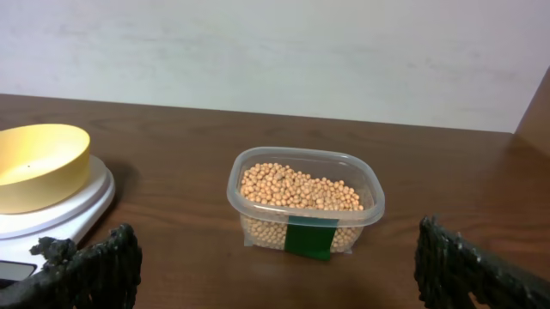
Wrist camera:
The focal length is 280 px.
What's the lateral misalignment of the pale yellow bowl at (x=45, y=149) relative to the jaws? 27.3 cm to the left or so.
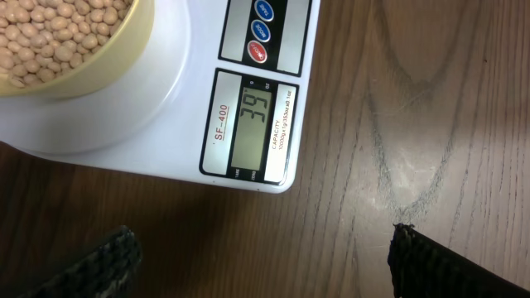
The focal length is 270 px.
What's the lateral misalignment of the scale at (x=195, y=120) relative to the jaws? 4.3 cm to the left or so.
